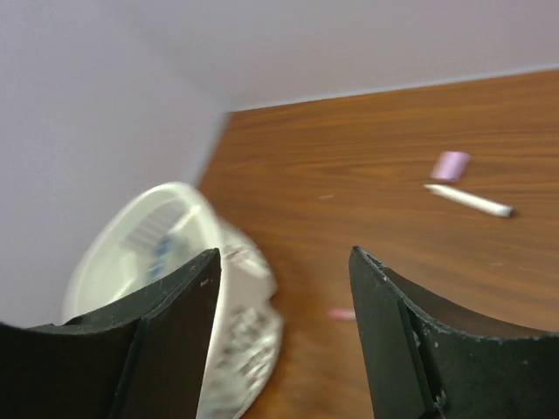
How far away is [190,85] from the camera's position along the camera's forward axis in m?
0.813

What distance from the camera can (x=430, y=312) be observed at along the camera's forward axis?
7.9 cm

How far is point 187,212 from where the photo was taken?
602mm

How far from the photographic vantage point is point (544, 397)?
0.133 feet

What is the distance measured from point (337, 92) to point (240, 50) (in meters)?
0.194

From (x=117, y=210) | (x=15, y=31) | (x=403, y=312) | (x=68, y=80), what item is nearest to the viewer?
(x=403, y=312)

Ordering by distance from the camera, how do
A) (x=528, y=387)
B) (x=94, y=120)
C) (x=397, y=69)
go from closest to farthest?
(x=528, y=387) < (x=397, y=69) < (x=94, y=120)

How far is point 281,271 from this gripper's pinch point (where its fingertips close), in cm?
41.8

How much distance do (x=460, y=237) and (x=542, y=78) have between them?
0.770 feet

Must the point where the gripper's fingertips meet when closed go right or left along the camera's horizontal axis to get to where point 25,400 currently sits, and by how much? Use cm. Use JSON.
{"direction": "left", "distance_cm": 3.3}

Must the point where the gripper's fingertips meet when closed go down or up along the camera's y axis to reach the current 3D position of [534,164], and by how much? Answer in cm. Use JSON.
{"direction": "up", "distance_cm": 7.7}

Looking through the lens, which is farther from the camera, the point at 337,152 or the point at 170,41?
the point at 170,41

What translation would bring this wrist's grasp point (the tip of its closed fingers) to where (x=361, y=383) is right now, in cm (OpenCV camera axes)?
(9.2, 18.8, 26.6)

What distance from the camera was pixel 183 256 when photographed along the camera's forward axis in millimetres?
608

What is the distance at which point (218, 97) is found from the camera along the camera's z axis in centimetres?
82.4

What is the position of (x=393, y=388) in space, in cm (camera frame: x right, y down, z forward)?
(2.7, 4.4, 8.6)

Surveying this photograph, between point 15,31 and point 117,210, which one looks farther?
point 117,210

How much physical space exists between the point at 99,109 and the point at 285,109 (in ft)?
1.241

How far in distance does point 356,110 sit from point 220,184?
335 mm

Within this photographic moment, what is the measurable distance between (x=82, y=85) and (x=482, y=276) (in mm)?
747

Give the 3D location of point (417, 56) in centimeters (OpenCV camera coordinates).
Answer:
(19.1, -23.2, 49.8)

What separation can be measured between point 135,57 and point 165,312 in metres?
0.792

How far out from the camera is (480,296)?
378mm

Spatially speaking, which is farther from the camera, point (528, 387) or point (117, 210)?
point (117, 210)

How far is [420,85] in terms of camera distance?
21.47 inches

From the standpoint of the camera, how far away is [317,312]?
1.611 feet

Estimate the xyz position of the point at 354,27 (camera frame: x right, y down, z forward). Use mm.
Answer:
(97, -270, 490)
